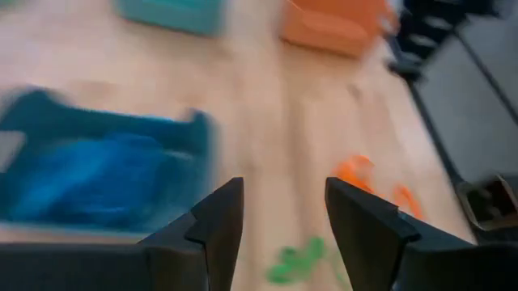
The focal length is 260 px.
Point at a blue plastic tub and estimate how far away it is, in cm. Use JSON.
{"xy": [54, 124], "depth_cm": 21.5}
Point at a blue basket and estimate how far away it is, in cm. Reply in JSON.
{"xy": [193, 16], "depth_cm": 32.0}
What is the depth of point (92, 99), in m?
0.27
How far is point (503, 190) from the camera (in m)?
0.24
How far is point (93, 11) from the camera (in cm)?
33.6
